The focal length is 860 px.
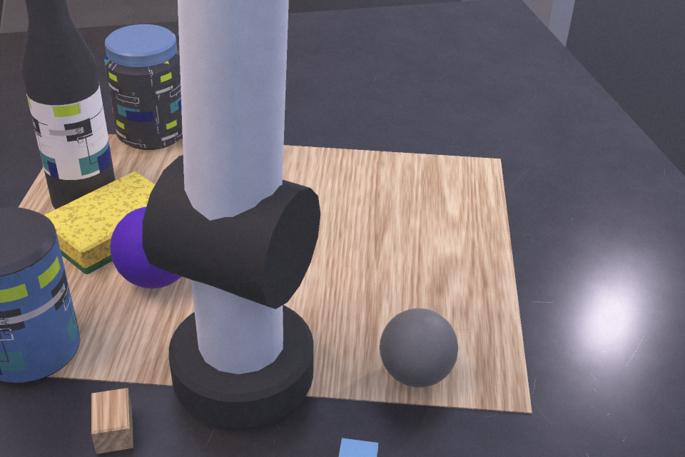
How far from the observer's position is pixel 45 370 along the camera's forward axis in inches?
24.40

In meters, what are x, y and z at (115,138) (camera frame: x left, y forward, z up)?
(0.233, 0.884, 0.093)

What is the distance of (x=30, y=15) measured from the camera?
68.0 centimetres

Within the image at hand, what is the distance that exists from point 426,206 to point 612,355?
8.94 inches

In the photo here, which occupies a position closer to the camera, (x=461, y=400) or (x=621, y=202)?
(x=461, y=400)

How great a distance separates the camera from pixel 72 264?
0.728m

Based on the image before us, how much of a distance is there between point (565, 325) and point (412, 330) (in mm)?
156

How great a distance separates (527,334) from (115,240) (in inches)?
13.10

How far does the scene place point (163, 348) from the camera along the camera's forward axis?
2.149ft

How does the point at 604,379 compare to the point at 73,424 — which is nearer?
the point at 73,424

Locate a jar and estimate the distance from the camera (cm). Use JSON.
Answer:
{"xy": [145, 86], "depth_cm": 81.7}

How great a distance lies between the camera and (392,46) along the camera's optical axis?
106.6 centimetres

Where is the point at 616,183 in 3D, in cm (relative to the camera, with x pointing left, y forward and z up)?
(-26.9, 84.5, 4.5)

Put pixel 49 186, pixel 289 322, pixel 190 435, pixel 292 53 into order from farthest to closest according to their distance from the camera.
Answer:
pixel 292 53, pixel 49 186, pixel 289 322, pixel 190 435

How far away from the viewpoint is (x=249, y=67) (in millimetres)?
461

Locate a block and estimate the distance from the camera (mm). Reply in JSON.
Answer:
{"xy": [111, 420], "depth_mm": 572}

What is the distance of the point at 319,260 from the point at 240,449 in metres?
0.204

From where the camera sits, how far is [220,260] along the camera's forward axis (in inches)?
20.24

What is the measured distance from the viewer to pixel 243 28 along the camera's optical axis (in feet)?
1.471
